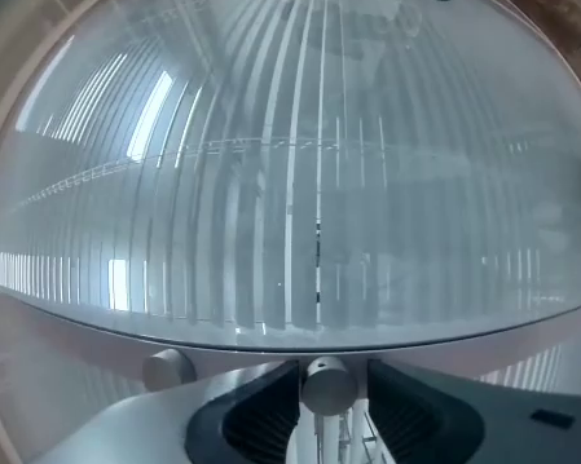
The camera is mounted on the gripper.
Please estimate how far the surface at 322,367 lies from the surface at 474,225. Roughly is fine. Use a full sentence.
Going straight from the surface at 322,367 to the surface at 474,225 covers 168 mm.
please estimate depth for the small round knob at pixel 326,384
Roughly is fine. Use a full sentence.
From the lens, the small round knob at pixel 326,384 is about 79 mm away.
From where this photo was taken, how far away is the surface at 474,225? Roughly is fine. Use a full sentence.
The camera is separated from the surface at 474,225 by 124 mm.
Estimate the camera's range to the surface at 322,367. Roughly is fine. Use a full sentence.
The range from the camera to the surface at 322,367 is 83 mm.
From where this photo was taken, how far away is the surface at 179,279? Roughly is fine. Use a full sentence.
The distance from the camera to the surface at 179,279 is 136 mm.
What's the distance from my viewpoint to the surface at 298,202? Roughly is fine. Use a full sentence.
Seen from the camera, the surface at 298,202 lies at a depth of 147 mm.
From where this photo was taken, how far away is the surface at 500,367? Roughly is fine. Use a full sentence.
Relative to the camera, the surface at 500,367 sits at a depth of 69 mm.
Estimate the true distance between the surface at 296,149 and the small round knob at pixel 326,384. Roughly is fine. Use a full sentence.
Going straight from the surface at 296,149 to the small round knob at pixel 326,384 covers 163 mm.
